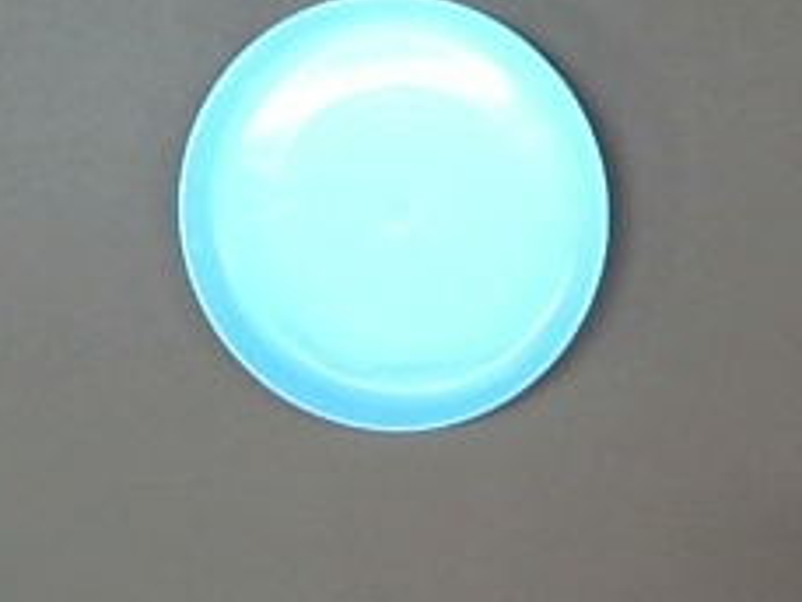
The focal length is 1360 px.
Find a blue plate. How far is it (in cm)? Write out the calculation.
Location: (393, 187)
Opposite edges: (180, 211), (607, 211)
Size in pixels = 607 - 180 = 427 px
Physical size ≈ 18.5 cm
Depth = focal length * physical size / size in pixels = 1360 * 18.5 / 427 = 58.9 cm
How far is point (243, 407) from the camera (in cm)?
61.5
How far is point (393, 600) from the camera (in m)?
0.626
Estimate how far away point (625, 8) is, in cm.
57.3
